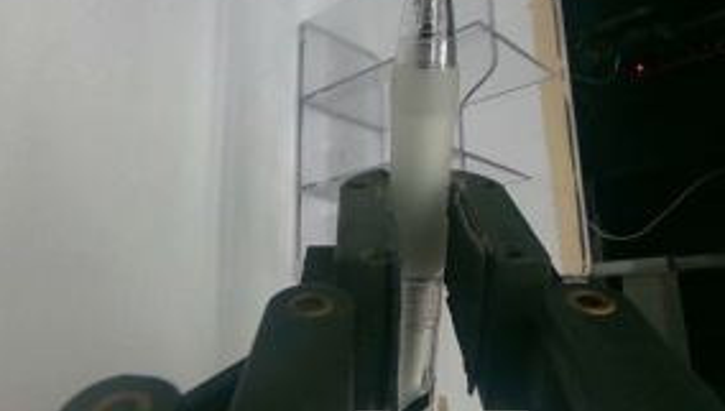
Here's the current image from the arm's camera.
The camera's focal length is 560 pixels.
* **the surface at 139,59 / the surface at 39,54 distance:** 1.3 inches
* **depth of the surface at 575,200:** 19.7 inches
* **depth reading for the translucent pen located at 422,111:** 3.5 inches
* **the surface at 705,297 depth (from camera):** 59.5 inches
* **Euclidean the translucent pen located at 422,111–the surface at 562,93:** 18.9 inches
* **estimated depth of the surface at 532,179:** 15.9 inches
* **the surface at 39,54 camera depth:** 6.8 inches
